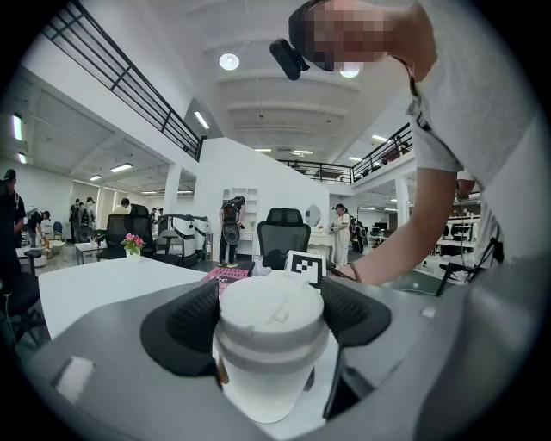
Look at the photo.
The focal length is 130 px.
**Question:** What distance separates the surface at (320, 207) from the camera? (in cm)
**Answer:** About 349.8 centimeters

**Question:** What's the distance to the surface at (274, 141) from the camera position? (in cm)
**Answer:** About 348.1 centimeters

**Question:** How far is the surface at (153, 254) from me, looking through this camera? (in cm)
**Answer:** About 119.3 centimeters

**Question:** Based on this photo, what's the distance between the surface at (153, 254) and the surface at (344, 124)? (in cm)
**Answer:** About 425.6 centimeters

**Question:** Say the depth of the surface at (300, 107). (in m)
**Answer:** About 2.210 meters

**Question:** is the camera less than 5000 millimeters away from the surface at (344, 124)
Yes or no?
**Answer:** Yes

